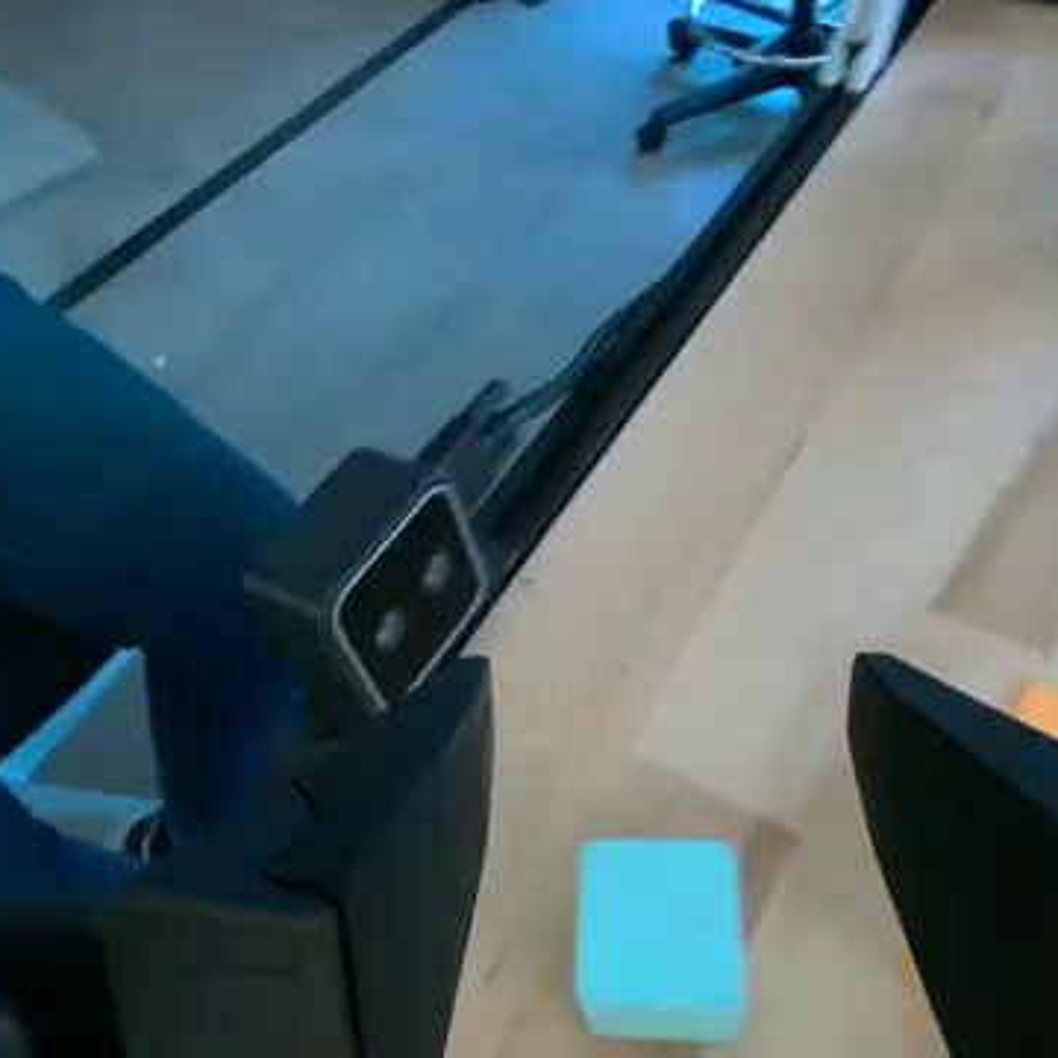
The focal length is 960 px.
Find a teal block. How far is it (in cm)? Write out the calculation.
Position in the image: (662, 988)
Opposite edges: (577, 940), (742, 940)
Apparent size = 742 - 577 = 165 px
True size ≈ 2.9 cm
Depth = focal length * true size / apparent size = 960 * 2.9 / 165 = 16.9 cm
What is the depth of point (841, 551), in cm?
25.6
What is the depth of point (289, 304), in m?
1.648
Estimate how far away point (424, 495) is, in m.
0.209
